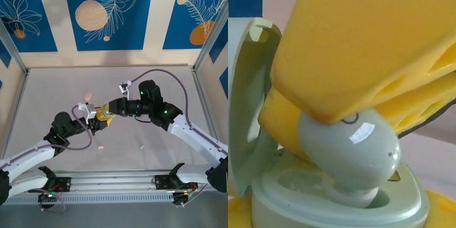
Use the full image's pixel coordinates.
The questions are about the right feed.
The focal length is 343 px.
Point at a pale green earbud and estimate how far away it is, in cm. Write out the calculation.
Pixel: (352, 151)
Edges: (312, 161), (400, 156)
Size in pixels = sqrt((400 - 312)^2 + (161 - 156)^2) = 88 px
Real size ≈ 1.6 cm
Depth = focal length * real size / size in pixels = 343 * 1.6 / 88 = 6.2 cm
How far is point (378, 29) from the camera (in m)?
0.053
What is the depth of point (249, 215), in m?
0.079
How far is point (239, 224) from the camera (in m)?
0.075
